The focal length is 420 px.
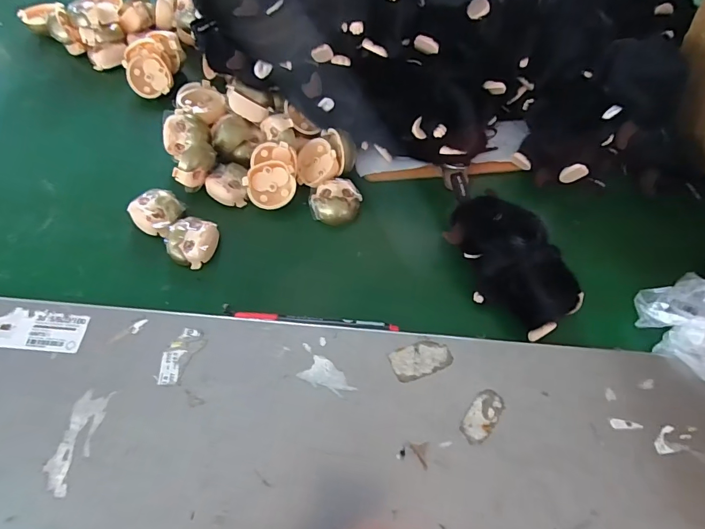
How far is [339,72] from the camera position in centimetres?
42.2

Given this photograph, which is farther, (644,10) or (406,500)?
(644,10)

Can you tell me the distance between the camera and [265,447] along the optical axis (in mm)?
301

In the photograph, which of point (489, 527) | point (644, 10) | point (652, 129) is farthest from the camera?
point (644, 10)

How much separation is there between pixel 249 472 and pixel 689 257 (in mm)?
455

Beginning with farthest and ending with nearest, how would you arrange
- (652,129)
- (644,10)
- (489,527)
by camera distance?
1. (644,10)
2. (652,129)
3. (489,527)

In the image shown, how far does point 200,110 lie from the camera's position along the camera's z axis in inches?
17.81

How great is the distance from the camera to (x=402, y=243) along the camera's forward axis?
43.9 centimetres

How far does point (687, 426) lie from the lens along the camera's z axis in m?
0.321

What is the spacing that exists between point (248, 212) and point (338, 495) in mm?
274

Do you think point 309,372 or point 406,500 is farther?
point 309,372

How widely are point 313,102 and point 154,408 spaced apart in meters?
0.316

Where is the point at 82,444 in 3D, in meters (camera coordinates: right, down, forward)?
(-0.193, 0.129, 0.299)

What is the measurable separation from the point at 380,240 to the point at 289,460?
9.04 inches

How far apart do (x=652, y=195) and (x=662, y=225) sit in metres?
0.035

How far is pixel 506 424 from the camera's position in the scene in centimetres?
31.7

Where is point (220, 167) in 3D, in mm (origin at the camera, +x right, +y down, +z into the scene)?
(-135, -100, 430)

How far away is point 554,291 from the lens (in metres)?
0.367

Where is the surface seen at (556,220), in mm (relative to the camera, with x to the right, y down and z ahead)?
(235, -50, 480)

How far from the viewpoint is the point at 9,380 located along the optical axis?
1.035 feet

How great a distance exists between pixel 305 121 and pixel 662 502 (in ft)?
1.465

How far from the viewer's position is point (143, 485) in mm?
289
